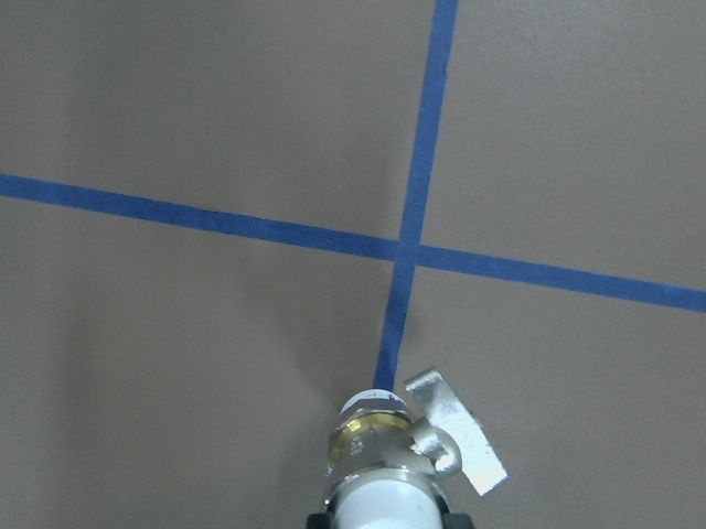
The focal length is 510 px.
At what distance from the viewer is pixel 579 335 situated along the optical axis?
0.240 m

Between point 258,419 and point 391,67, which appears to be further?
point 258,419

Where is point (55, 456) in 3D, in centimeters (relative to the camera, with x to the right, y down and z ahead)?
(-14.5, 9.3, 24.9)

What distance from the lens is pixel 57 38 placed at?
8.84 inches

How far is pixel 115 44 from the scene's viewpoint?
0.738 ft

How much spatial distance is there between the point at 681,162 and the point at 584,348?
9.5 centimetres

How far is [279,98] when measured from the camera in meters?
0.228

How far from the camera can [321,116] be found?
0.750ft

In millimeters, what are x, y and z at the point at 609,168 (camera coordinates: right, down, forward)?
(116, -45, 231)

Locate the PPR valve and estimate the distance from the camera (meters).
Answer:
(384, 450), 0.169 meters

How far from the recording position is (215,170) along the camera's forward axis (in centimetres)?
23.2

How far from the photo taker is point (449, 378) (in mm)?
243

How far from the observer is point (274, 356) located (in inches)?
9.54

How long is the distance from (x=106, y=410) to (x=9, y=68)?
0.533 feet

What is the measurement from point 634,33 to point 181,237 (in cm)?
22.2

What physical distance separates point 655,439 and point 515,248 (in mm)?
117
